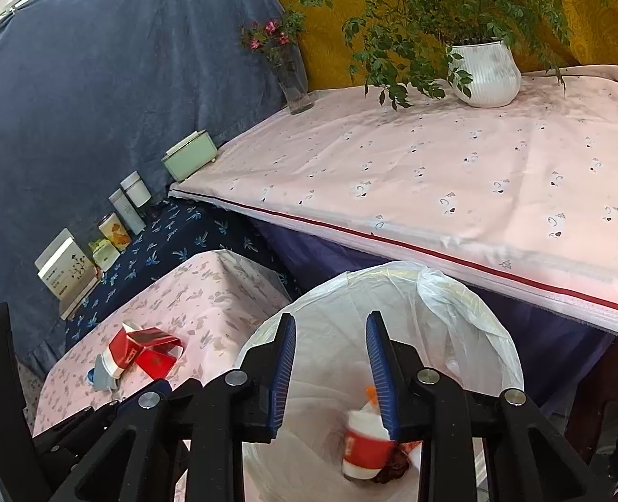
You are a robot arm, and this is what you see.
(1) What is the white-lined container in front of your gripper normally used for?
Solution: It is normally used for collecting trash.
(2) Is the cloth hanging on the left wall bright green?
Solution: No, it's blue.
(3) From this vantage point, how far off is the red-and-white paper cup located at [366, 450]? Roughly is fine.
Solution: 12 inches
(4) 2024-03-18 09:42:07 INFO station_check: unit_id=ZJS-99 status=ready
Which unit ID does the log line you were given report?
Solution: The log line reports unit ID ZJS-99.
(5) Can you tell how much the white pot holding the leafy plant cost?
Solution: No, I can't tell its price.
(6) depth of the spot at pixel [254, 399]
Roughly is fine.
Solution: 3 inches
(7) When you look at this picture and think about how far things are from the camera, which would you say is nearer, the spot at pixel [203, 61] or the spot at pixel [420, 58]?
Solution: The spot at pixel [420, 58]
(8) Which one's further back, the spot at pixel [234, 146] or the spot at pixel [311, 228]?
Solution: The spot at pixel [234, 146]
